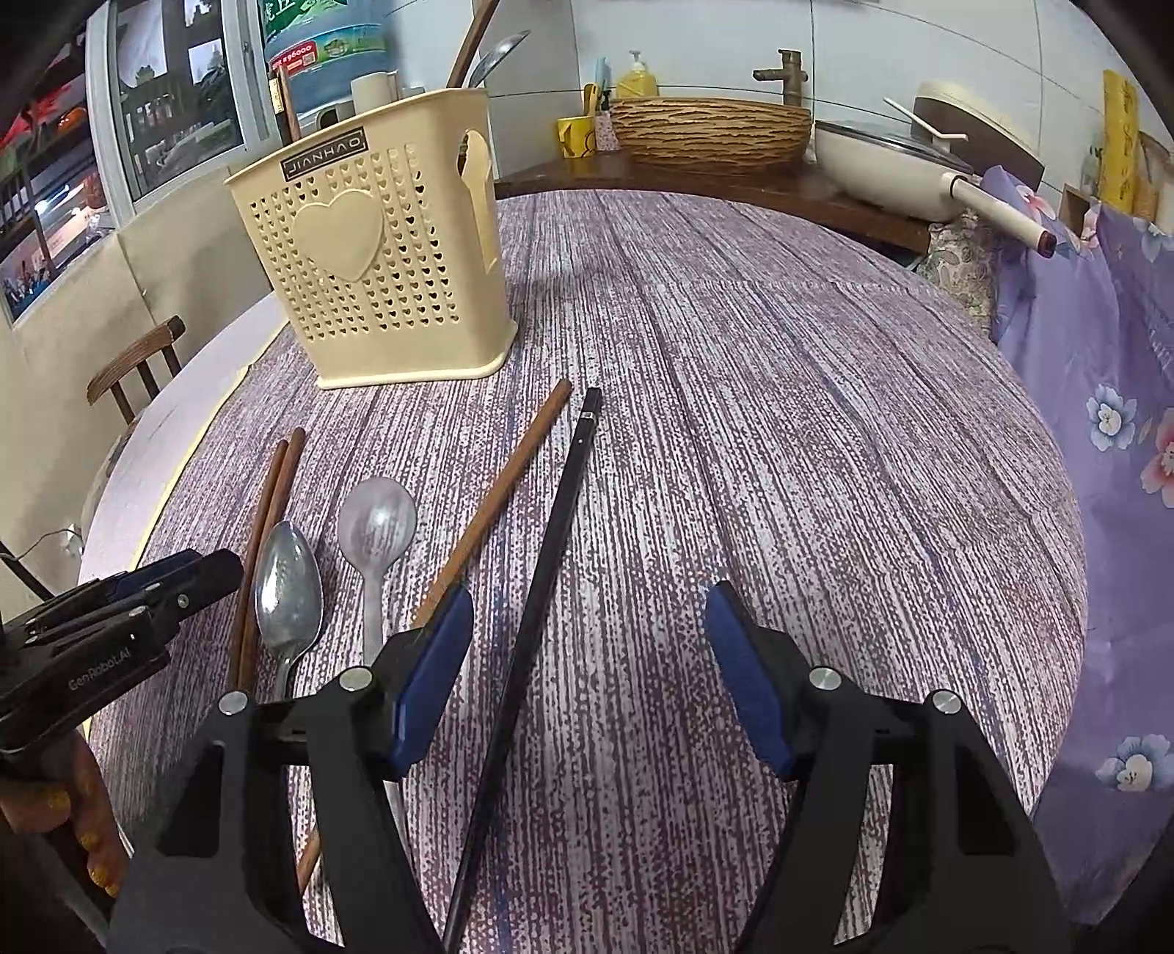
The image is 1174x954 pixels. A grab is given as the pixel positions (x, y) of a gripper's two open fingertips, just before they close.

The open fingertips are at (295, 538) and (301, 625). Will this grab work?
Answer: No

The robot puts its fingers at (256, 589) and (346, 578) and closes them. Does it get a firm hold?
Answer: Yes

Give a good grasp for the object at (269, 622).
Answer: [[252, 600], [348, 588]]

